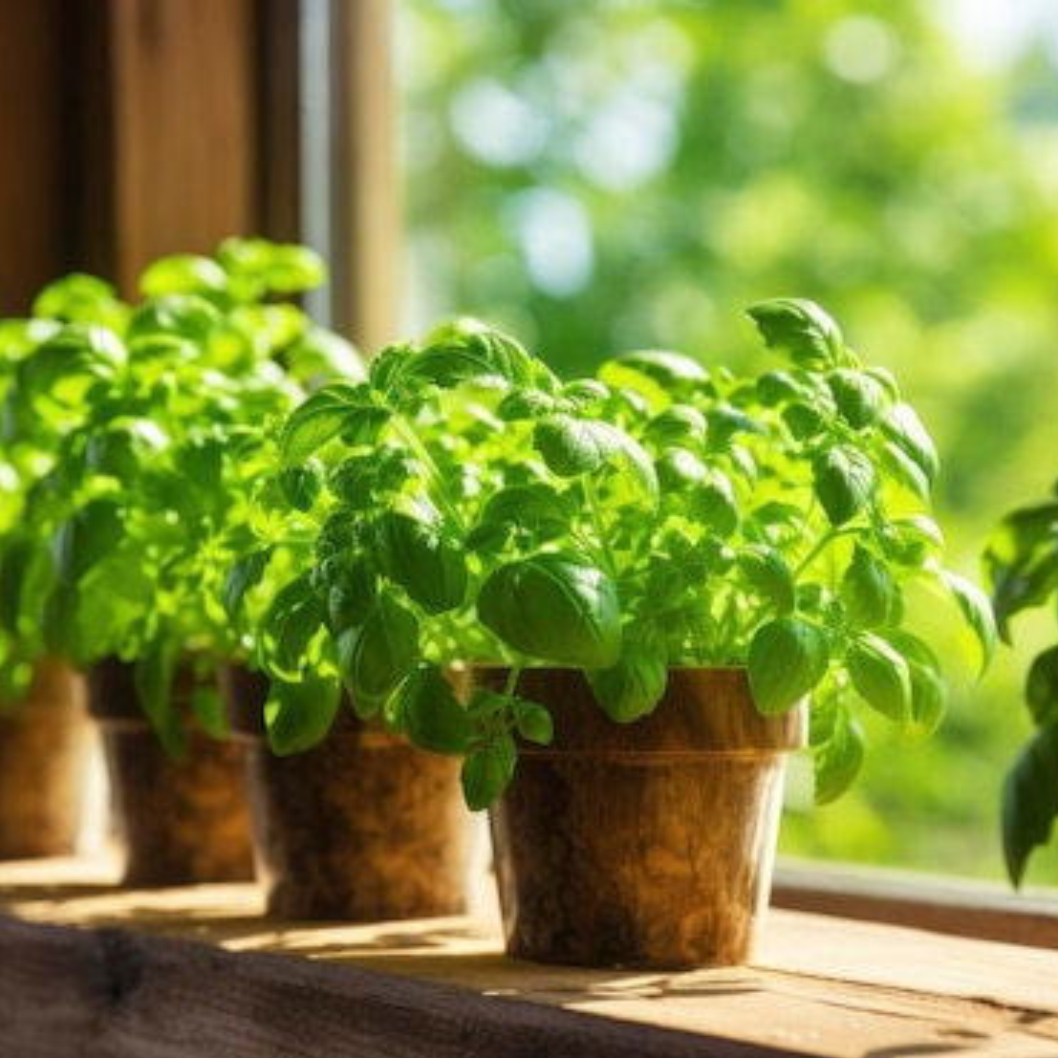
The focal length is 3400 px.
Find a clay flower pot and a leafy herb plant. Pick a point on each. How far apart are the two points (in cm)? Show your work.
Clay flower pot: at (643, 824), depth ≈ 111.9 cm
Leafy herb plant: at (606, 540), depth ≈ 112.6 cm
Gap across the image ≈ 9.4 cm
Depth gap = 112.6 - 111.9 = 0.7 cm
Distance = sqrt(gap across the image^2 + depth gap^2) = sqrt(9.4^2 + 0.7^2) = 9.4 cm
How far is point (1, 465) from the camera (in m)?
1.437
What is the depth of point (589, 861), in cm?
112.3
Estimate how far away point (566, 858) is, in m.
1.127
